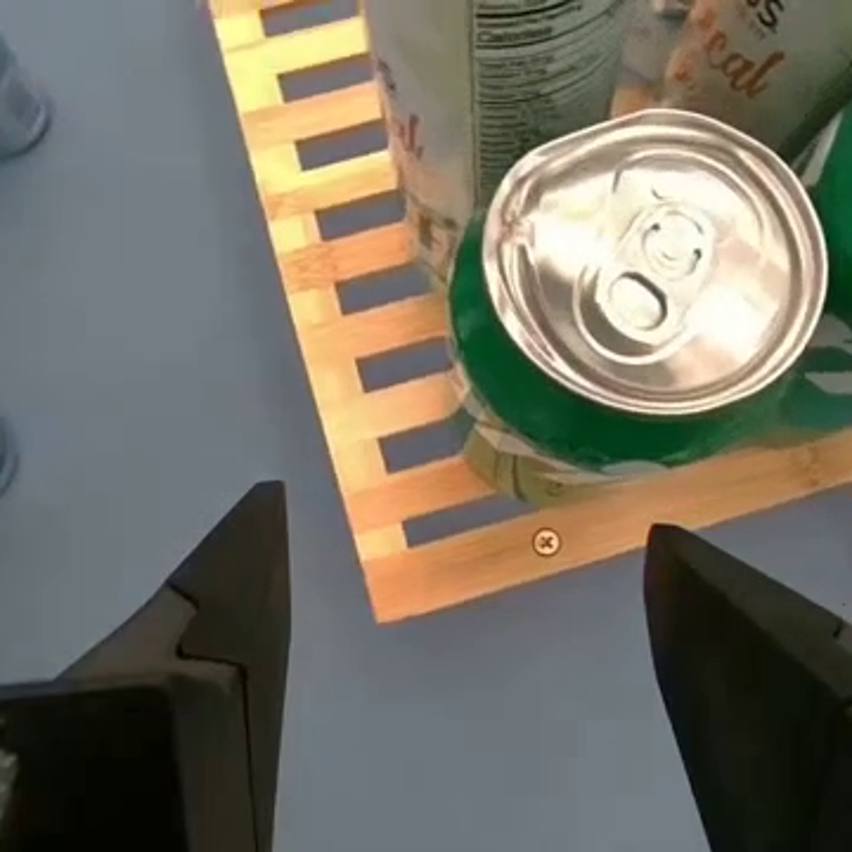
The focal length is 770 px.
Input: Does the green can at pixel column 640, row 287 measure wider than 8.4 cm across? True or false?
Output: false
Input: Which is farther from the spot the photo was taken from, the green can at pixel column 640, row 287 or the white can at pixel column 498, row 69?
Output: The white can is farther.
